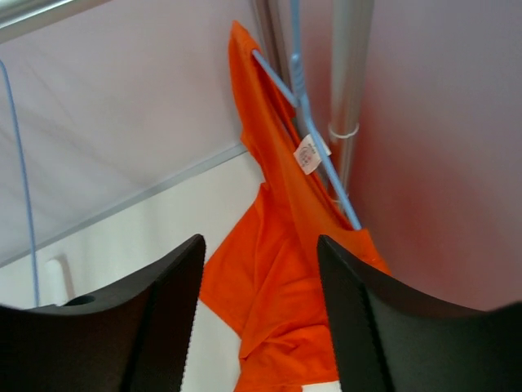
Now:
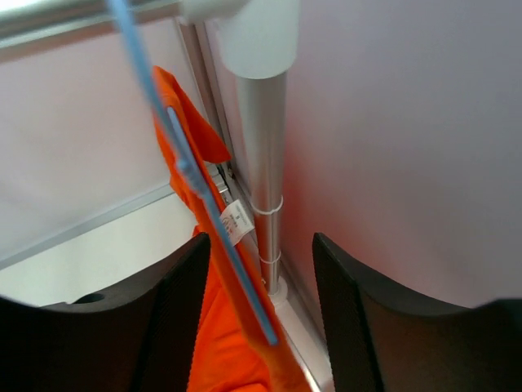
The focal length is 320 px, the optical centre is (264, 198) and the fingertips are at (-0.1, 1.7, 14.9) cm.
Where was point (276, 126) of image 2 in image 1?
[363, 37]
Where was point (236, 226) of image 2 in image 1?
[314, 153]
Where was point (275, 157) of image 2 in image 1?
[359, 74]
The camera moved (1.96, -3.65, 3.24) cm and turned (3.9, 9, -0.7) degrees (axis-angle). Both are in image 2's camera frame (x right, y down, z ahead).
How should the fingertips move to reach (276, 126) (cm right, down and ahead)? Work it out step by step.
Same point in image 1: (363, 37)
Lens distortion: small
Corrected for the turn = (363, 37) rotated by (-3.9, -9, 0.7) degrees = (310, 69)
Parallax in y = 69 - 126 = -57 px
Pixels from centre = 69 - 198 = -129 px
Depth = (focal length * move down - pixels from centre * move ahead) / parallax = (320 * (-3.65) - (-129) * 3.24) / (-57) = (-1168 - (-417.96)) / (-57) = -750.04 / (-57) = 13.2 cm
Right of the camera = (x - centre x) * depth / focal length = (276 - 264) * 13.2 / 320 = 0.5 cm
Down from the camera = (y - centre y) * depth / focal length = (126 - 198) * 13.2 / 320 = -3.0 cm
Offset = (right, down, depth) - fingertips = (0.5, -3.0, 13.2) - (-0.1, 1.7, 14.9) = (0.6, -4.7, -1.7) cm
Between the fingers? no
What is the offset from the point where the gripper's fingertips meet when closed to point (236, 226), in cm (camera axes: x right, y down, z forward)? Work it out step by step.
Same point in image 1: (314, 153)
Lens distortion: small
Corrected for the turn = (314, 153) rotated by (-3.9, -9, 0.7) degrees = (264, 176)
Parallax in y = 176 - 226 = -50 px
Pixels from centre = 176 - 198 = -22 px
Depth = (focal length * move down - pixels from centre * move ahead) / parallax = (320 * (-3.65) - (-22) * 3.24) / (-50) = (-1168 - (-71.28)) / (-50) = -1096.72 / (-50) = 21.9 cm
Right of the camera = (x - centre x) * depth / focal length = (236 - 264) * 21.9 / 320 = -1.9 cm
Down from the camera = (y - centre y) * depth / focal length = (226 - 198) * 21.9 / 320 = 1.9 cm
Offset = (right, down, depth) - fingertips = (-1.9, 1.9, 21.9) - (-0.1, 1.7, 14.9) = (-1.8, 0.2, 7.0) cm
Between the fingers? no
